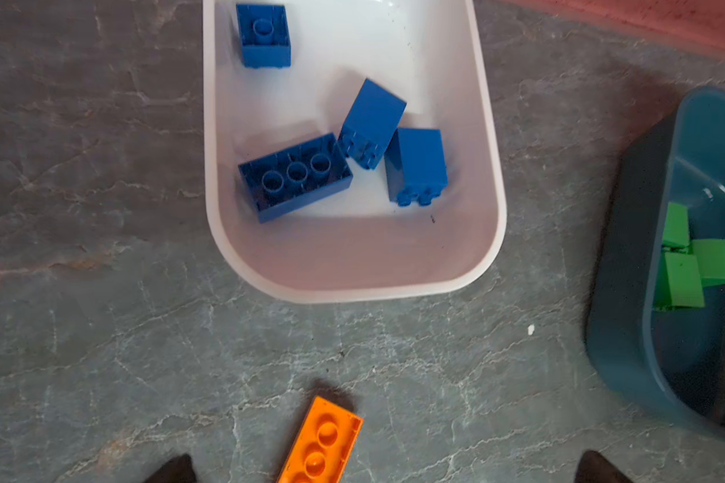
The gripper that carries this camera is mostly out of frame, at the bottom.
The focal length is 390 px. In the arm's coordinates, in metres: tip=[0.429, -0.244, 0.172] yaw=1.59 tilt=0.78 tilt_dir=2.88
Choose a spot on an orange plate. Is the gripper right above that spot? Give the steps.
Orange plate: at (321, 450)
Going straight down, the gripper lands at: (314, 416)
Error right in the image ≈ 0.005 m
Error up in the image ≈ -0.018 m
Image right, in the arm's axes = (cos(yaw), sin(yaw)) = (cos(1.59), sin(1.59)) = (-0.019, 1.000)
Image up, in the arm's axes = (-sin(yaw), cos(yaw)) = (-1.000, -0.019)
Move = error right · image right + error up · image up = 0.005 · (-0.019, 1.000) + (-0.018) · (-1.000, -0.019) = (0.018, 0.005) m
Goal = tip + move = (0.429, -0.244) + (0.018, 0.005) = (0.447, -0.239) m
Length of the move = √(0.018² + 0.005²) = 0.019 m
Lined up (within 0.02 m)? 0.019 < 0.02, so yes
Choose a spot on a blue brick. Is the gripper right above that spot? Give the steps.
Blue brick: at (294, 177)
Going straight down, the gripper lands at: (314, 416)
Error right in the image ≈ -0.020 m
Error up in the image ≈ 0.138 m
Image right, in the arm's axes = (cos(yaw), sin(yaw)) = (cos(1.59), sin(1.59)) = (-0.019, 1.000)
Image up, in the arm's axes = (-sin(yaw), cos(yaw)) = (-1.000, -0.019)
Move = error right · image right + error up · image up = -0.020 · (-0.019, 1.000) + 0.138 · (-1.000, -0.019) = (-0.138, -0.023) m
Goal = tip + move = (0.429, -0.244) + (-0.138, -0.023) = (0.291, -0.267) m
Length of the move = √((-0.138)² + (-0.023)²) = 0.140 m
Lined up (within 0.02 m)? 0.140 ≥ 0.02, so no
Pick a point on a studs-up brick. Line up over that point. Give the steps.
Studs-up brick: at (413, 155)
Going straight down, the gripper lands at: (314, 416)
Error right in the image ≈ 0.054 m
Error up in the image ≈ 0.152 m
Image right, in the arm's axes = (cos(yaw), sin(yaw)) = (cos(1.59), sin(1.59)) = (-0.019, 1.000)
Image up, in the arm's axes = (-sin(yaw), cos(yaw)) = (-1.000, -0.019)
Move = error right · image right + error up · image up = 0.054 · (-0.019, 1.000) + 0.152 · (-1.000, -0.019) = (-0.153, 0.051) m
Goal = tip + move = (0.429, -0.244) + (-0.153, 0.051) = (0.276, -0.193) m
Length of the move = √((-0.153)² + 0.051²) = 0.161 m
Already lined up (within 0.02 m)? 0.161 ≥ 0.02, so no
